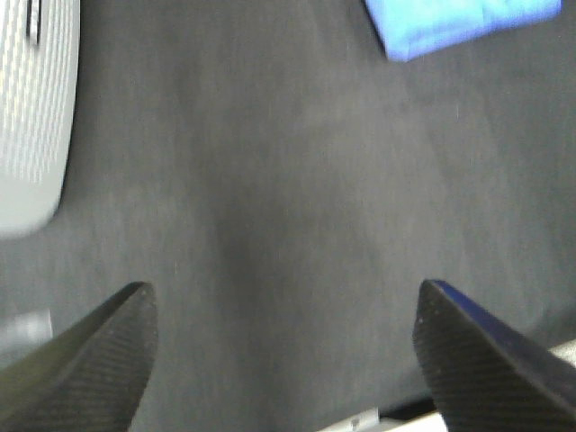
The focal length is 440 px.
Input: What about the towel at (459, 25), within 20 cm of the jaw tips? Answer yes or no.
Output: No.
